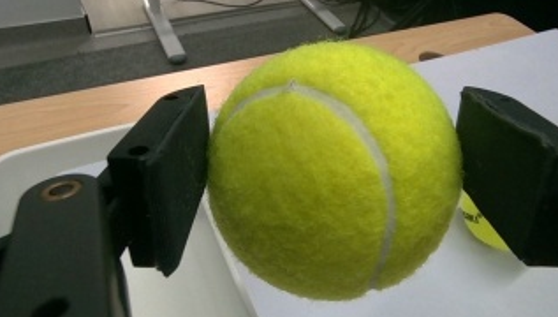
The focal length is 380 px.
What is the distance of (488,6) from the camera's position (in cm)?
142.2

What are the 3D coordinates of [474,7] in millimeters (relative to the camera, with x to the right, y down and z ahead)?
(796, -614, 1473)

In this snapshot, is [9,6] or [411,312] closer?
[411,312]

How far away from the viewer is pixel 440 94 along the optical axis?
43.7 centimetres

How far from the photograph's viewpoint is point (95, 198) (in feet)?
0.238

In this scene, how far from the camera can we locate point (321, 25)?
6.266 ft

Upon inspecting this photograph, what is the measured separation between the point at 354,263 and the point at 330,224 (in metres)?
0.012

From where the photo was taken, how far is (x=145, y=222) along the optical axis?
3.19 inches

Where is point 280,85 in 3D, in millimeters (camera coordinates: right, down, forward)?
(1, -18, 91)

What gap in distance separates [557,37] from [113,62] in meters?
1.467

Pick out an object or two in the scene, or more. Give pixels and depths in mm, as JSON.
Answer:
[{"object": "ball", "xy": [323, 164], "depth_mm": 83}]

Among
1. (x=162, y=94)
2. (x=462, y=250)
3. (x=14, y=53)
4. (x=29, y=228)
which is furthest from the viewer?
(x=14, y=53)

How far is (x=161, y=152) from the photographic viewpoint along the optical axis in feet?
0.258

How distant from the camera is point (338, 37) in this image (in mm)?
1821

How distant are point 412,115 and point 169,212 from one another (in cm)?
5.9

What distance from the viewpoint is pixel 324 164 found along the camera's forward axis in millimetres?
83

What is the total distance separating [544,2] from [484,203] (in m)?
1.526

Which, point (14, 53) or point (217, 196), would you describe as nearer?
point (217, 196)
